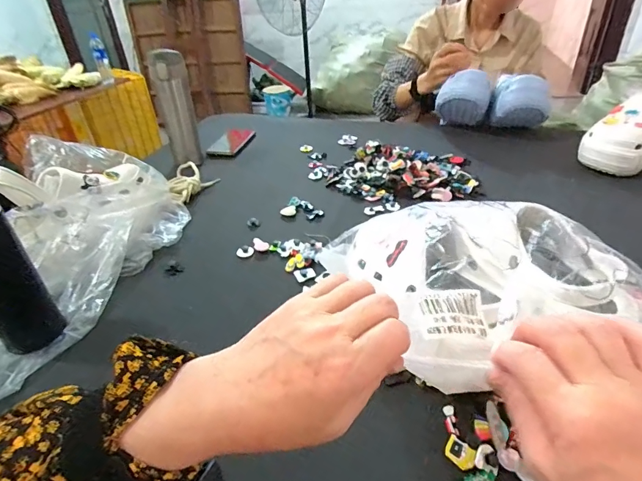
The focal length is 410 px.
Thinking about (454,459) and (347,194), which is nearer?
(454,459)

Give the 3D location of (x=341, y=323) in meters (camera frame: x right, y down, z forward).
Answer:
(0.011, 0.045, 0.222)

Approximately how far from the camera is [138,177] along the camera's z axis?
673 mm

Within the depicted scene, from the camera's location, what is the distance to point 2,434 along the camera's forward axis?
0.222 metres

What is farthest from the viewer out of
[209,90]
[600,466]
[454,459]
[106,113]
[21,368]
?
[209,90]

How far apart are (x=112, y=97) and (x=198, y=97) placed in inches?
22.86

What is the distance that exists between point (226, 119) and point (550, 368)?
39.29 inches

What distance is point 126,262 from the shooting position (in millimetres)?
575

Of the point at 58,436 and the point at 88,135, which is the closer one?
the point at 58,436

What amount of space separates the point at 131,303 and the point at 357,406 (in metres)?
0.395

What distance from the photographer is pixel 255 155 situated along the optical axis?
937 millimetres

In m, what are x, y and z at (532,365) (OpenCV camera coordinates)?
(0.117, 0.070, 0.226)

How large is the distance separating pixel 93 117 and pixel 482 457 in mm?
2515

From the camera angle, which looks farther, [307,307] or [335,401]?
[307,307]

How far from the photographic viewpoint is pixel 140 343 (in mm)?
239

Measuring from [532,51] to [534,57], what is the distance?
0.074ft

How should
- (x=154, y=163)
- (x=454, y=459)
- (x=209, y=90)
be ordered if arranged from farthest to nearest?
(x=209, y=90)
(x=154, y=163)
(x=454, y=459)

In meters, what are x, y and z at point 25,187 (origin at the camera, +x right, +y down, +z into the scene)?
(-0.413, -0.075, 0.569)

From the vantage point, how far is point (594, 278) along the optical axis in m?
0.350

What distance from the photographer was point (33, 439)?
8.50 inches

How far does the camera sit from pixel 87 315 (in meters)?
0.522

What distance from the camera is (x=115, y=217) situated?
59.7 centimetres

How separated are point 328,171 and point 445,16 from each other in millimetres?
726
